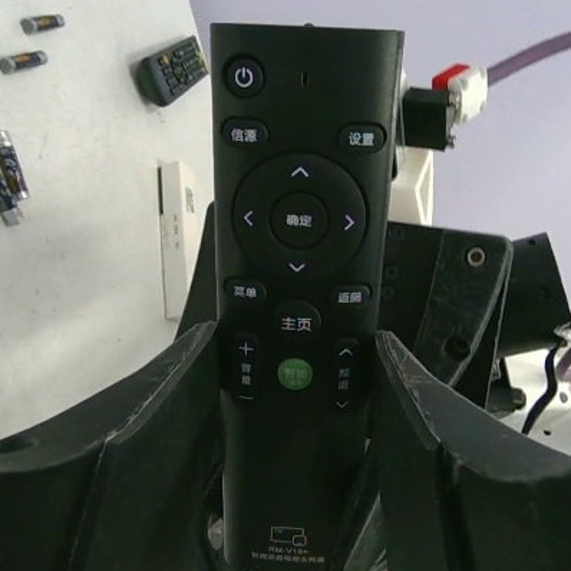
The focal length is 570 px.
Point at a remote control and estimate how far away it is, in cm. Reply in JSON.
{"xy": [299, 211], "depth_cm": 12.6}
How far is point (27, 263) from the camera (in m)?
0.35
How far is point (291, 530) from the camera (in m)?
0.16
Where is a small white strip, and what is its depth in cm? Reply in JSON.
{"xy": [177, 247], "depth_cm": 51.3}
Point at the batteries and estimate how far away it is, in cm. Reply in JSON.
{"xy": [23, 62], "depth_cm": 36.7}
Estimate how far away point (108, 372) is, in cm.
40.6
